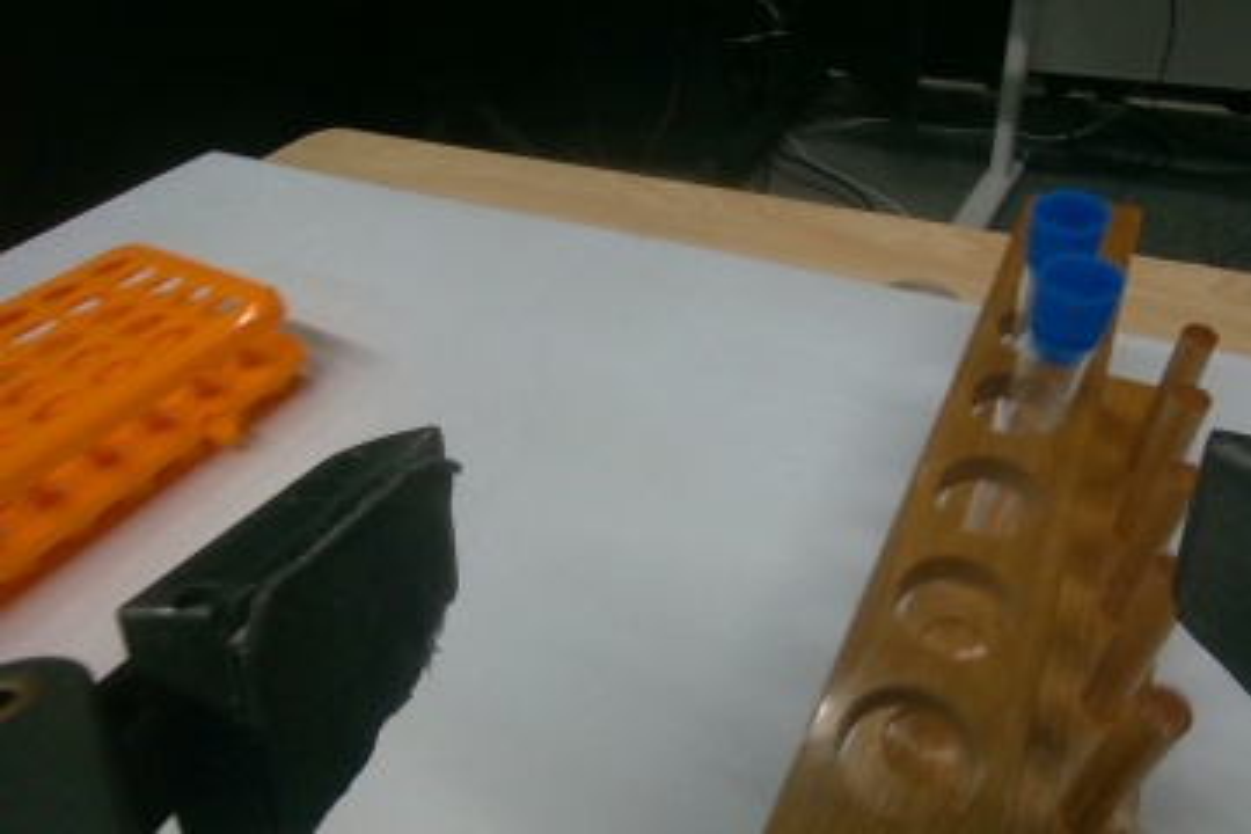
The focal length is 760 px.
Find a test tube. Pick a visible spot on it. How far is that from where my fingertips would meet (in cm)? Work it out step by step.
Where the fingertips would meet: pixel (794, 459), depth ≈ 11.2 cm
Test tube: pixel (1082, 283), depth ≈ 15.3 cm
Forward = object depth - fingertip depth = 15.3 - 11.2 = 4.1 cm
Right of the fingertips ≈ 6.2 cm
Down from the fingertips ≈ -3.4 cm
Total distance = √(forward² + right² + down²) = √(4.1² + 6.2² + (-3.4)²) = 8.2 cm
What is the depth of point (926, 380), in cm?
31.6
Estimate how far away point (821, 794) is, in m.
0.123
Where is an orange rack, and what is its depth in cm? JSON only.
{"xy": [151, 356], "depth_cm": 29.8}
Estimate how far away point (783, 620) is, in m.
0.241
